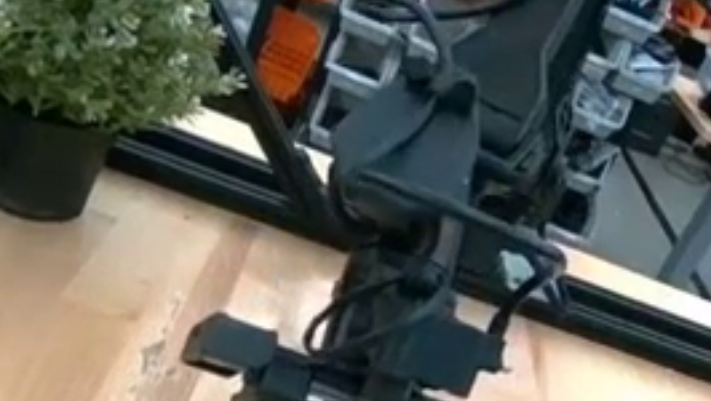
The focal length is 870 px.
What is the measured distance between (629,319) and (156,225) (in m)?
0.419

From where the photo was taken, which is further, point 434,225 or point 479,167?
point 479,167

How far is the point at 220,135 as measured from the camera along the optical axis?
2.562ft

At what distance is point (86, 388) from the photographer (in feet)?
1.547

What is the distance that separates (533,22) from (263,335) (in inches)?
8.77

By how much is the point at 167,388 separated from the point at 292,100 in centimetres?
222.3

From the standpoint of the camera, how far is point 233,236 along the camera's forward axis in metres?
0.671

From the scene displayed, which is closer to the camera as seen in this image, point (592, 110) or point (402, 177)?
point (402, 177)

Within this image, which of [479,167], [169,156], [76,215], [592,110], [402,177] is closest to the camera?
[402,177]

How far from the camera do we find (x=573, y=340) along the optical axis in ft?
2.334

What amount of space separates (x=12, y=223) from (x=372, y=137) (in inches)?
12.12

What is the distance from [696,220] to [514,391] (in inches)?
90.29

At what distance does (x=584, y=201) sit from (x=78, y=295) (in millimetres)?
2034

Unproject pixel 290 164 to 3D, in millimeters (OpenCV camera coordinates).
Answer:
(-49, -27, 690)

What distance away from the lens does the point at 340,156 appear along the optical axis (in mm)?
381

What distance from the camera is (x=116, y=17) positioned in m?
0.511

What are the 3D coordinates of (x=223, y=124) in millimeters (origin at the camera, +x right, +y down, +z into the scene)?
(-117, -67, 807)

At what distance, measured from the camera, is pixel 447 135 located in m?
0.392

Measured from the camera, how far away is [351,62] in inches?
95.02

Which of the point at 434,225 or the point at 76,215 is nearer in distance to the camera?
the point at 434,225

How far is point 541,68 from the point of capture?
1.531ft

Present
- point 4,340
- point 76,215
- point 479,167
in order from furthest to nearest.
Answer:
point 76,215
point 4,340
point 479,167

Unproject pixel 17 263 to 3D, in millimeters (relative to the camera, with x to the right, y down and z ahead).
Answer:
(-205, 40, 550)
